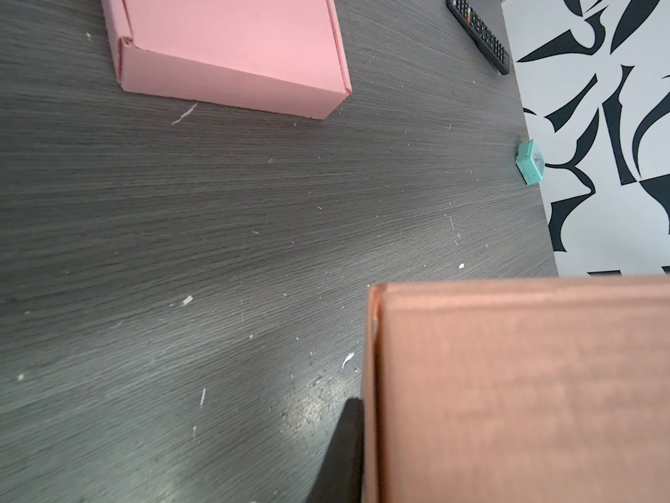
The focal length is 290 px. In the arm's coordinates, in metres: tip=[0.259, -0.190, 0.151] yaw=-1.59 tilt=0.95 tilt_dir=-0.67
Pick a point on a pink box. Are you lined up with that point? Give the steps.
Pink box: at (254, 55)
Spot straight below the gripper: (233, 371)
Gap right in the image ≈ -0.020 m, after correcting for the viewing angle (in raw pixels, the point is right of the landing spot)
Gap up in the image ≈ 0.190 m
Image right, in the arm's axes = (cos(yaw), sin(yaw)) = (cos(-1.59), sin(-1.59)) = (-0.019, -1.000)
Image up, in the arm's axes = (-sin(yaw), cos(yaw)) = (1.000, -0.019)
Move = gap right * image right + gap up * image up = -0.020 * (-0.019, -1.000) + 0.190 * (1.000, -0.019) = (0.190, 0.016) m
Target = tip + move = (0.259, -0.190) + (0.190, 0.016) = (0.449, -0.174) m
Length of the move = sqrt(0.190^2 + 0.016^2) = 0.191 m
Lined up (within 0.02 m)? 0.191 >= 0.02, so no
